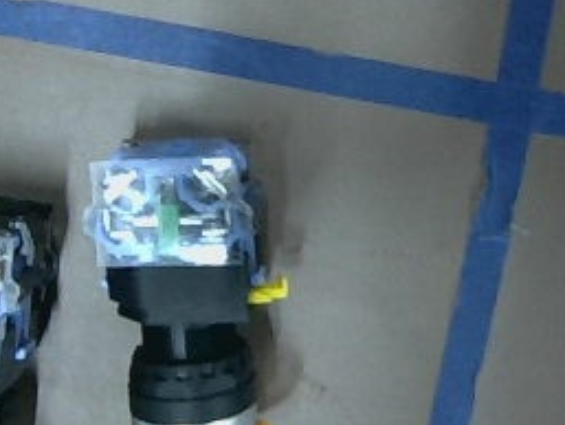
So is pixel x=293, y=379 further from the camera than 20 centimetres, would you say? yes
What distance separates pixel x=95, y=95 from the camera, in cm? roughly 24.5 centimetres
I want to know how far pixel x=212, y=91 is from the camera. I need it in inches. roughly 9.5 inches
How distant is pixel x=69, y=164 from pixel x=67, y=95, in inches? roughly 0.7 inches
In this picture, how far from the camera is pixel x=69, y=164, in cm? roughly 25.0 centimetres
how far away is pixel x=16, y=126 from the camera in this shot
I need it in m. roughly 0.249 metres
